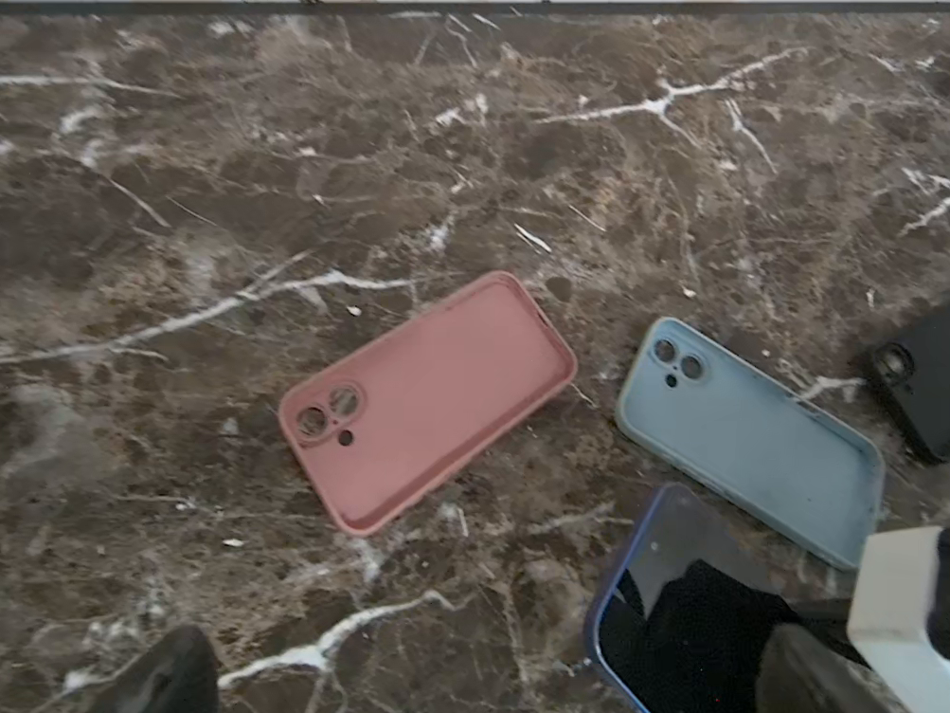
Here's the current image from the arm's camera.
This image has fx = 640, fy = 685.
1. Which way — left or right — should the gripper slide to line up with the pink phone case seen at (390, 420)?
left
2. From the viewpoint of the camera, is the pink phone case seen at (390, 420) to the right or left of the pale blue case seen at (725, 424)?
left
